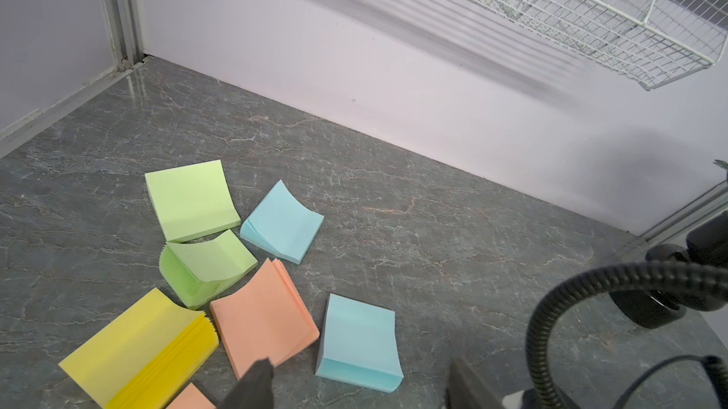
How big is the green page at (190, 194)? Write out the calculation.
Physical span ≈ 7.7 cm
Endpoints: (181, 166), (204, 235)
Apparent span = √((204 − 181)² + (235 − 166)²) = 73 px
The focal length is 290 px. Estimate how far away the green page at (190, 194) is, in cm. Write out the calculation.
Distance from the camera = focal length × physical span / apparent span = 290 × 7.7 / 73 = 30.6 cm
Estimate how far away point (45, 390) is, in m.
0.211
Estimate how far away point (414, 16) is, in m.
0.485
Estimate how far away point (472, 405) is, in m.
0.075
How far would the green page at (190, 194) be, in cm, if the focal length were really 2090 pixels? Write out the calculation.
Distance from the camera = focal length × physical span / apparent span = 2090 × 7.7 / 73 = 220.5 cm
